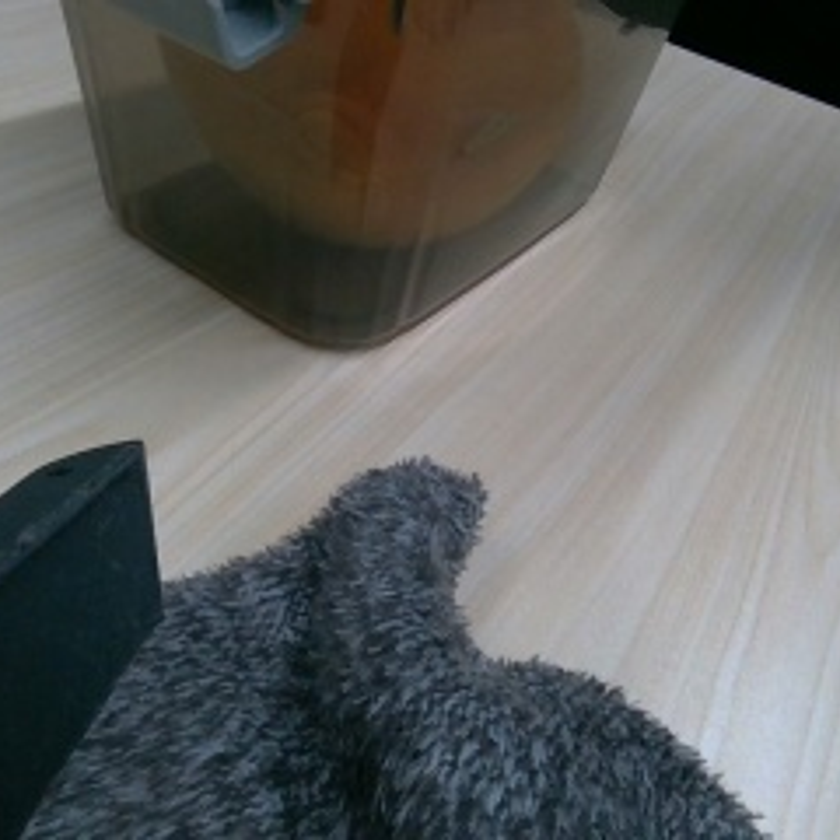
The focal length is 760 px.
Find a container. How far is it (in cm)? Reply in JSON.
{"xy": [351, 145], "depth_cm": 19.5}
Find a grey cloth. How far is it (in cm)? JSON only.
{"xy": [316, 715], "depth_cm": 14.0}
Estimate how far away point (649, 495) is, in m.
0.228
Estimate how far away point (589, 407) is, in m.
0.252
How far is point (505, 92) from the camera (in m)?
0.221
